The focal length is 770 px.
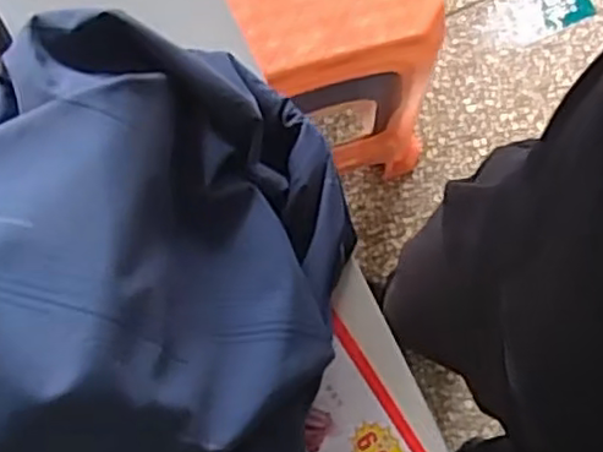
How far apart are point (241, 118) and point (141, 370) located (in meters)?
0.150

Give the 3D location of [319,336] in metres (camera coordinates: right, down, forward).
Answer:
(0.009, 0.058, 0.414)

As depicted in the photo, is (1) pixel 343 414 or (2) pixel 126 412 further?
(1) pixel 343 414

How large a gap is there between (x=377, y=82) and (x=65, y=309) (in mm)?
747

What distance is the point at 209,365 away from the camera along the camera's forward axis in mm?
371

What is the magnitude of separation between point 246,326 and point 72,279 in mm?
100

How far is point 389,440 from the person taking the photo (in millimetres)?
464

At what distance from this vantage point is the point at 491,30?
56.18 inches

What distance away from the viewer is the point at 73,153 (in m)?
0.344

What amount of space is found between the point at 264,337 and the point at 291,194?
0.283ft

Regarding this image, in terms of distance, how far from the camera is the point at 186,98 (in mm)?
401

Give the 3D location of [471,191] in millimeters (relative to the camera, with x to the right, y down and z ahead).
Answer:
(120, -25, 556)

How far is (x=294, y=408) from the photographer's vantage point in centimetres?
39.7

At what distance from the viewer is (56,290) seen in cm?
32.1

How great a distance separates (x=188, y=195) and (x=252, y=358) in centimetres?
9.0

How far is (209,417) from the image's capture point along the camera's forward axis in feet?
1.170

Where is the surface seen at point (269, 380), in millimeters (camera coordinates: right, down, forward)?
(-16, 75, 379)

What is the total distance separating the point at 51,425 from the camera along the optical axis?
304 millimetres

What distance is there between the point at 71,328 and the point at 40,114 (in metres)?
0.103
